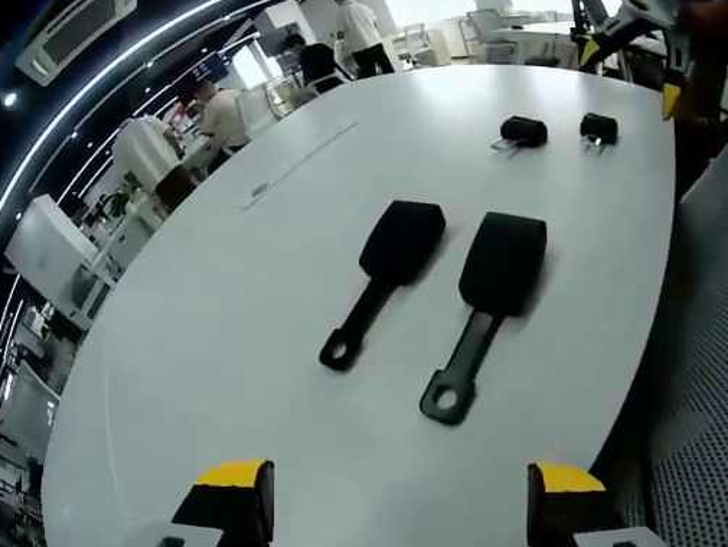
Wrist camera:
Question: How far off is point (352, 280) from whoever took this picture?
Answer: ~0.292 meters

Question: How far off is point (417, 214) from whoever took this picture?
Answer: ~0.264 meters

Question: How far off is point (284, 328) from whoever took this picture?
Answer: ~0.290 meters

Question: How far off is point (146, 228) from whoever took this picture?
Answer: ~2.407 meters

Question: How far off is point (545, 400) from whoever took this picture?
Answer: ~0.155 meters

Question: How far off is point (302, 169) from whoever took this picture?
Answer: ~0.540 meters

